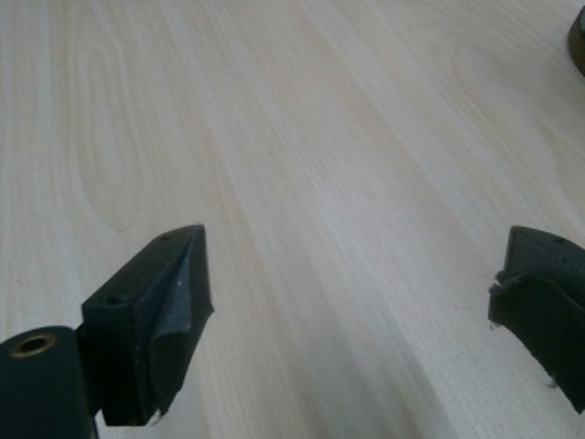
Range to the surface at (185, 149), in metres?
0.191
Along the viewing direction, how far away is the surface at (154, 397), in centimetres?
6.9
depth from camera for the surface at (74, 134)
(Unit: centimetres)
19.9
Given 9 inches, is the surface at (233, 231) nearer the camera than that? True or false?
True
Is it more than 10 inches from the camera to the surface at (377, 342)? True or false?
False
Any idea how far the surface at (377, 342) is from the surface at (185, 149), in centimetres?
12.2
